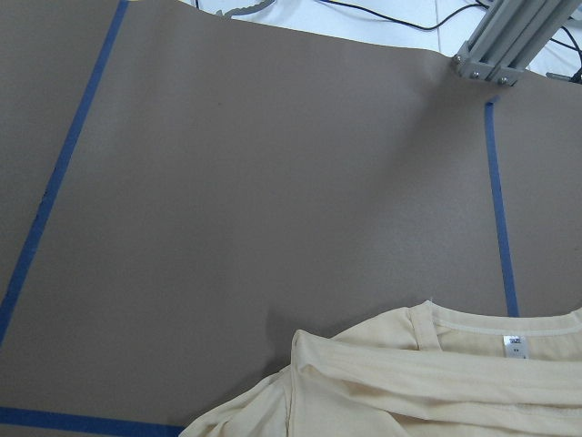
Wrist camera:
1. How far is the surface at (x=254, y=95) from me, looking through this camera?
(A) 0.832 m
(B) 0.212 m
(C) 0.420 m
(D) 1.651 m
(C)
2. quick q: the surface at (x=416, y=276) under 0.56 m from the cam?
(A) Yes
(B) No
(A)
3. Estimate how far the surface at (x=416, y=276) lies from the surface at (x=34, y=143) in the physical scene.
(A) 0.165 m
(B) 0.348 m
(B)
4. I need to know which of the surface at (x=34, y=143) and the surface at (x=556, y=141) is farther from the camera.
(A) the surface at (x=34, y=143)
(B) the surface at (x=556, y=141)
(B)
